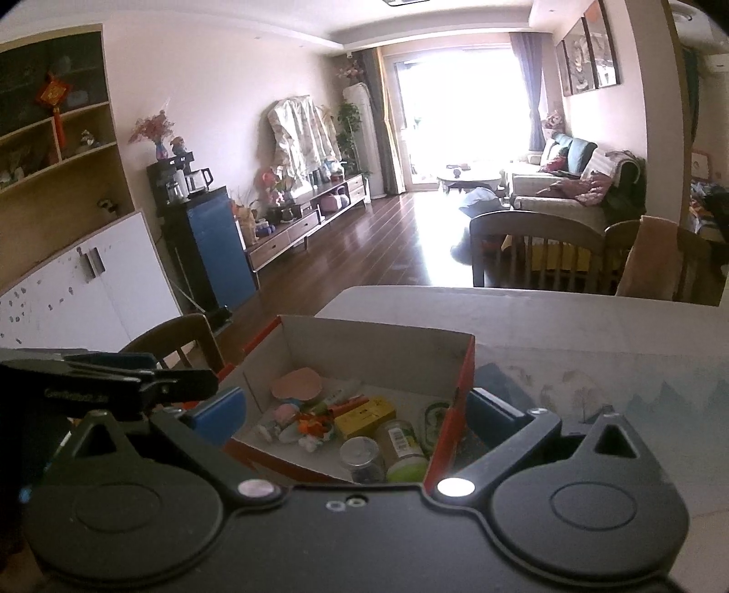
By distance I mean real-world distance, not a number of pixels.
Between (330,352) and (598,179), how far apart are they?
1996 mm

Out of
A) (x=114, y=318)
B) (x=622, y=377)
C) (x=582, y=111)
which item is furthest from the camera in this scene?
(x=582, y=111)

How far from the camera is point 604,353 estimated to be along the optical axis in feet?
1.404

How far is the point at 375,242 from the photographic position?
3.314 metres

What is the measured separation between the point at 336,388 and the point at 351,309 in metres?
0.237

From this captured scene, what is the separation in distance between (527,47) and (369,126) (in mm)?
2617

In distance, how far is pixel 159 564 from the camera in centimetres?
3.3

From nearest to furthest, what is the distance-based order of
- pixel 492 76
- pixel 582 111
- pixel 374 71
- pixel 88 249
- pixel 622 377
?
pixel 622 377
pixel 88 249
pixel 582 111
pixel 492 76
pixel 374 71

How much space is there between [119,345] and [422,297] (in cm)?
177.2

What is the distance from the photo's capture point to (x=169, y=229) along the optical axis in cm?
212.2

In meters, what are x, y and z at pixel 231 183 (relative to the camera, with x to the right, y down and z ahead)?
(-1.130, -1.179, 2.770)

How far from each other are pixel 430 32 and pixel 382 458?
15.783ft

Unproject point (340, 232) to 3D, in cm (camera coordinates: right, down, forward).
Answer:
(-18.5, -92.9, 381.7)

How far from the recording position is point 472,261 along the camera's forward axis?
43.41 inches

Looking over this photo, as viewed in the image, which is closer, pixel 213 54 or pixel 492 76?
pixel 213 54

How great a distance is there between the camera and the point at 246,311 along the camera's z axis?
2522 mm

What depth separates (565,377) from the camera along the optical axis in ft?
1.359

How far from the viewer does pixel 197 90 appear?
217.5 centimetres

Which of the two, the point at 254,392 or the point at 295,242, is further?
the point at 295,242

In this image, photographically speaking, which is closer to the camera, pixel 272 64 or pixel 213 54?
pixel 213 54

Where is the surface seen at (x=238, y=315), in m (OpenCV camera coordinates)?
(-0.899, 0.016, 2.484)

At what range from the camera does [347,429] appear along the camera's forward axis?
0.376 metres

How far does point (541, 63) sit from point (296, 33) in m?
3.177
